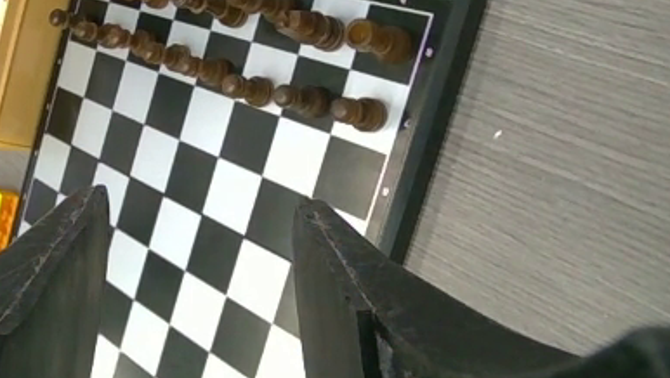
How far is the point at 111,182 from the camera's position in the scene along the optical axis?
1.454 ft

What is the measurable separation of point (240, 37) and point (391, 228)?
13.2cm

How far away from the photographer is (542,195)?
12.56 inches

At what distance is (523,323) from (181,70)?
0.200 m

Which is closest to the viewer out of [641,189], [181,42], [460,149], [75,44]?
[641,189]

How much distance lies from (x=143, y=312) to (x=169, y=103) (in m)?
0.120

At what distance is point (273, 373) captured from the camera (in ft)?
1.209

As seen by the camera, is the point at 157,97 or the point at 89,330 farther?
the point at 157,97

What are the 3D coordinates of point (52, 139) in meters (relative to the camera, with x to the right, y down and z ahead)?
(-0.189, -0.032, 0.479)

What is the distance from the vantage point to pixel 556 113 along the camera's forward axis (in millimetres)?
316

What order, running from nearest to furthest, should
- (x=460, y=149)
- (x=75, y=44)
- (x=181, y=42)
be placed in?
1. (x=460, y=149)
2. (x=181, y=42)
3. (x=75, y=44)

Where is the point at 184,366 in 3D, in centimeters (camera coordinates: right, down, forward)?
(-8.1, 9.4, 40.1)

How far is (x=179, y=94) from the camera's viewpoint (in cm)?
41.3

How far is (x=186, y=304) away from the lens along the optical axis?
1.322 ft

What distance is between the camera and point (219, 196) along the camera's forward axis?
1.288ft

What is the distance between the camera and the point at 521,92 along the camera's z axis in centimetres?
32.5

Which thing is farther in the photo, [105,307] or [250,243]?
[105,307]

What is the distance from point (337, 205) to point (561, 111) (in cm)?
10.4

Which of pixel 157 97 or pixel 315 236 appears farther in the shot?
pixel 157 97

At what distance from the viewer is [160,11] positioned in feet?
1.395

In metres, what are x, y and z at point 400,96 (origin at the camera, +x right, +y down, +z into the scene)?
(0.027, -0.041, 0.338)

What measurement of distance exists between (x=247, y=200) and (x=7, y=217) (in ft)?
0.762

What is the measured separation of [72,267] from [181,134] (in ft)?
1.021
